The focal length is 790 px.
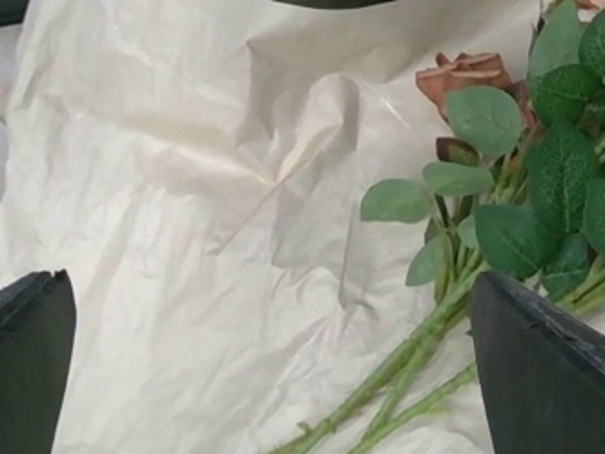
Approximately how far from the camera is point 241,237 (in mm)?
455

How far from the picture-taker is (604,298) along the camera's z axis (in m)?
0.352

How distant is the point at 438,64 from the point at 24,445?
1.074ft

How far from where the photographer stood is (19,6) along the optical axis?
0.627 m

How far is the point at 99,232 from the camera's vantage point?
1.683ft

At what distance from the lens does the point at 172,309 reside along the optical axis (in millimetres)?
481

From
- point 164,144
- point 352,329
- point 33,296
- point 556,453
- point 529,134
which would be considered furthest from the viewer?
point 164,144

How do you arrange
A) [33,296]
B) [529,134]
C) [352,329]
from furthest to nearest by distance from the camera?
1. [352,329]
2. [529,134]
3. [33,296]

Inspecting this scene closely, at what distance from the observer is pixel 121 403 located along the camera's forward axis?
0.490 meters

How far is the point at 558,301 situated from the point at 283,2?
7.85 inches

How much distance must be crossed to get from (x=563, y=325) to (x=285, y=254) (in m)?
0.333

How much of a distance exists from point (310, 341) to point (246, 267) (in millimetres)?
56

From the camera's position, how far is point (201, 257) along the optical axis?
0.468 meters

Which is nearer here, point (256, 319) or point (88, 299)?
point (256, 319)

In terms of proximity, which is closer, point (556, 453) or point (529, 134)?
point (556, 453)

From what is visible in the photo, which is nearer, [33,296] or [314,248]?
[33,296]

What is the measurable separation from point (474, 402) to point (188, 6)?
26.1 cm

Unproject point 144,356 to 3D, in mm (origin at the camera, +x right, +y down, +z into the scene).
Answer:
(-97, 79, 487)

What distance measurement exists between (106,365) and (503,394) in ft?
1.328

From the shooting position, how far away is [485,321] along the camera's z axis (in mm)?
141

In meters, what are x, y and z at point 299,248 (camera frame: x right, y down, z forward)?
(-0.002, 0.012, 0.445)

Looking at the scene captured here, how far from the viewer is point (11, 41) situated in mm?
654

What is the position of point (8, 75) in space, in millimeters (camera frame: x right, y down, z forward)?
(-245, -126, 643)
